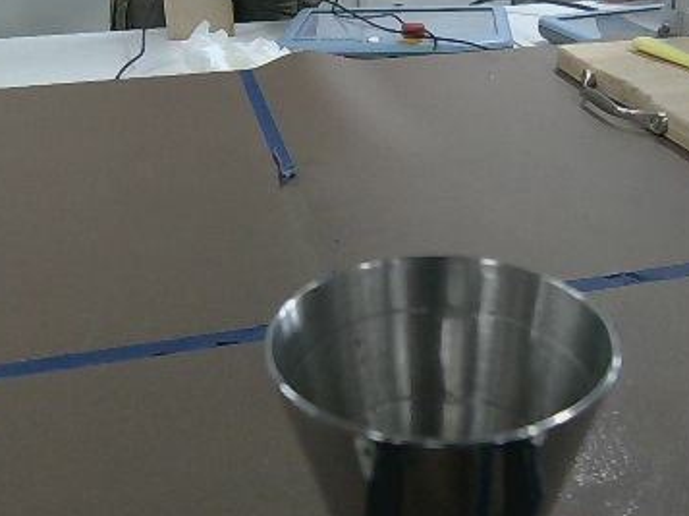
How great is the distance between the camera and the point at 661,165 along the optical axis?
498 millimetres

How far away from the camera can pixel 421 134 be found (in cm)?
55.9

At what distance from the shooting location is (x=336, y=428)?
0.11 metres

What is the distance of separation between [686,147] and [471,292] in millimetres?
412

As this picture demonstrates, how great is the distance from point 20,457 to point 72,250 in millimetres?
152

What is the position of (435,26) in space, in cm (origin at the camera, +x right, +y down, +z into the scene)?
(12.1, -31.0, 117.9)

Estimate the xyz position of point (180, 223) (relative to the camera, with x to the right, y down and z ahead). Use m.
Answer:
(-0.081, -0.018, 0.452)

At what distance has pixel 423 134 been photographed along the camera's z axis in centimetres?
55.8

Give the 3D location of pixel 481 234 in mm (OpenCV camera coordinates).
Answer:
(65, -11, 425)

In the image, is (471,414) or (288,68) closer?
(471,414)

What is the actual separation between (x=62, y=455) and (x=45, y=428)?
0.02 metres

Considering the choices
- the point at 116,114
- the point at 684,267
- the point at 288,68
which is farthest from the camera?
the point at 288,68

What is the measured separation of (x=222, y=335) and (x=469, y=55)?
0.45m

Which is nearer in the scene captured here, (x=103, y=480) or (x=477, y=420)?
(x=477, y=420)

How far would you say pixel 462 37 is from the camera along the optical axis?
44.01 inches

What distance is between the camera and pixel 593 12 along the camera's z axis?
3.967 feet

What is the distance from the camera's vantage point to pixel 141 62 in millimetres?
1174

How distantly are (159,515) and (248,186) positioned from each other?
252 mm

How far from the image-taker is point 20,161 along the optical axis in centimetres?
54.2

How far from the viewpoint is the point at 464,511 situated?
0.384 ft

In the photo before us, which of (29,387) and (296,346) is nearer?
(296,346)

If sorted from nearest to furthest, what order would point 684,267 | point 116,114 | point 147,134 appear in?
point 684,267 < point 147,134 < point 116,114

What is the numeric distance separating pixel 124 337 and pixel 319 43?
814mm
